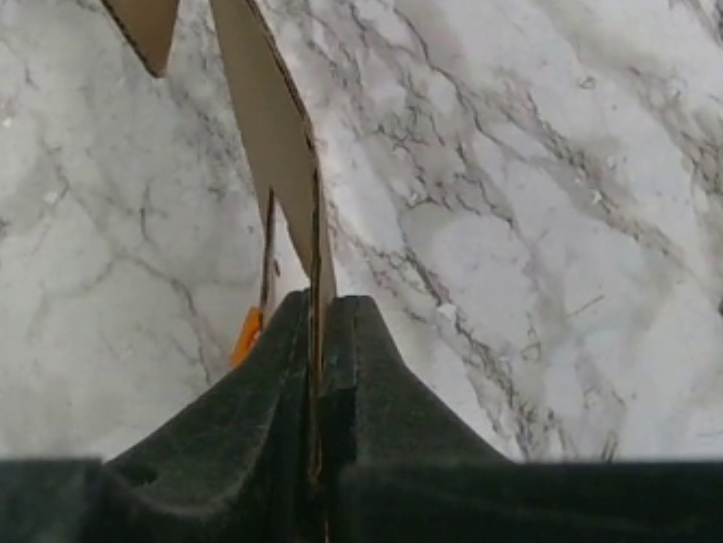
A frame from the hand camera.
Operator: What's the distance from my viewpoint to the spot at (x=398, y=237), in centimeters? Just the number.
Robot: 40.6
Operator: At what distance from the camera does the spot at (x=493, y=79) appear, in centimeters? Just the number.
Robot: 41.7
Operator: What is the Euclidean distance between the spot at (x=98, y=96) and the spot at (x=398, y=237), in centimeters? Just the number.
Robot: 16.0
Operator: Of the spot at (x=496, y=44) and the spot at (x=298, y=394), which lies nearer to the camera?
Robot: spot at (x=298, y=394)
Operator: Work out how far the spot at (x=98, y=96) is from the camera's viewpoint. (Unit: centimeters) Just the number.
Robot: 40.9
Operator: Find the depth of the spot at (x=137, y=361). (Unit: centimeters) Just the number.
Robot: 39.5
